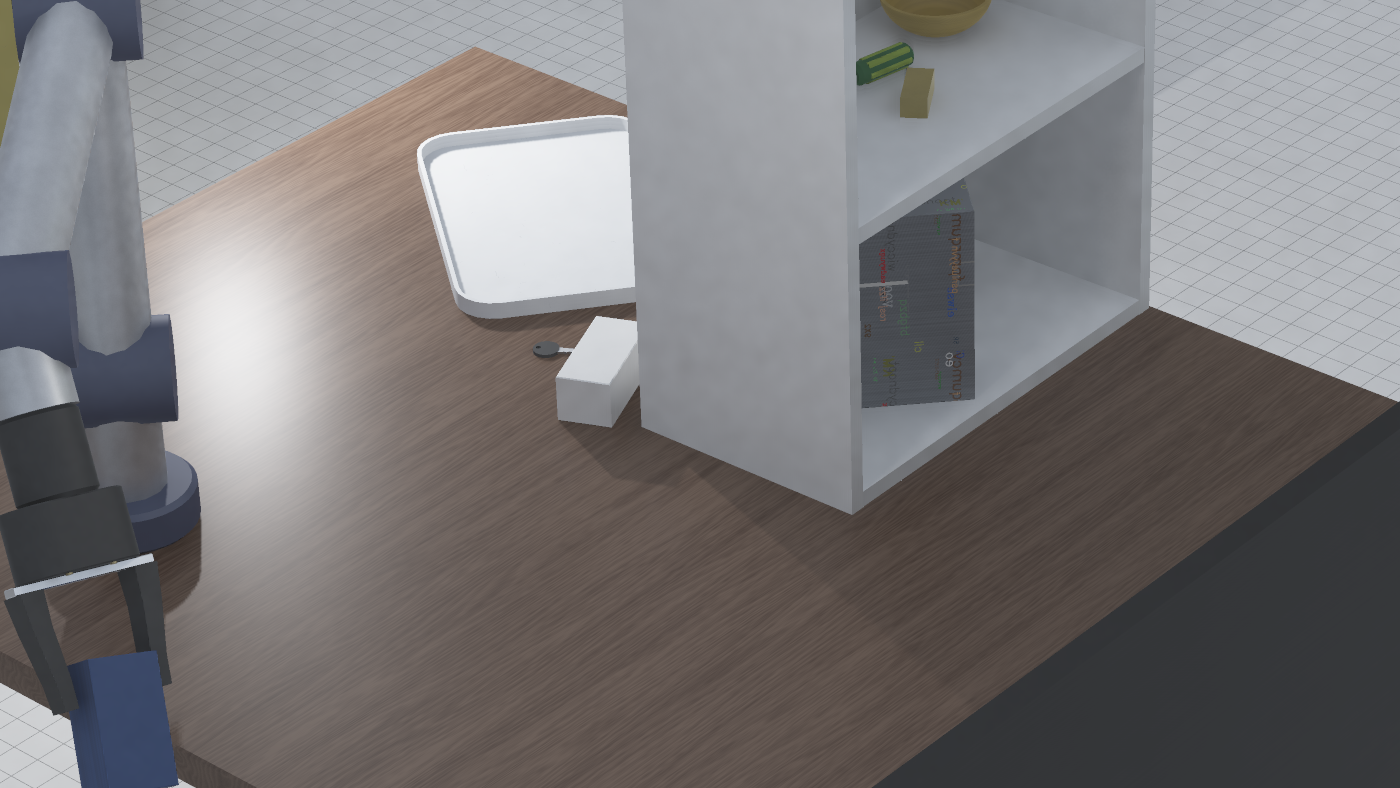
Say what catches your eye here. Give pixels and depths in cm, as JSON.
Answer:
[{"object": "key", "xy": [549, 349], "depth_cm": 368.9}, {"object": "block", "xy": [917, 93], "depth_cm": 349.7}]

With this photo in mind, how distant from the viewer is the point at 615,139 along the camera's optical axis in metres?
3.987

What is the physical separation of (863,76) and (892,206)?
0.185m

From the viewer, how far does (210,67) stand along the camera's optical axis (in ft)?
18.272

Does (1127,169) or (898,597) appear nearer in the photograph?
(898,597)

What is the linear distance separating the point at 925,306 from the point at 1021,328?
16.2 cm

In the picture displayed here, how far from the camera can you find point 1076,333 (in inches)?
144.23

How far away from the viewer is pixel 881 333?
11.625 feet

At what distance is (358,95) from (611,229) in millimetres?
1690

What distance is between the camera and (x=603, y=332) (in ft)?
11.929

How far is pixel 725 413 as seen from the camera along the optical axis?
11.544 feet

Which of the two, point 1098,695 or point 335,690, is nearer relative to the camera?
point 1098,695

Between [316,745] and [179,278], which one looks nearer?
[316,745]

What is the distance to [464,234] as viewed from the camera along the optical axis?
3.853 m

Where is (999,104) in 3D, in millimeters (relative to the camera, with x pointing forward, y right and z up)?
(3514, 227, 220)

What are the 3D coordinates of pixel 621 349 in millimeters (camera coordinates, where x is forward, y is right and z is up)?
(3613, -61, 35)

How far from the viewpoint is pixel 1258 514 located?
3.037 m

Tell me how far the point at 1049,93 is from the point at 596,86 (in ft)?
6.600
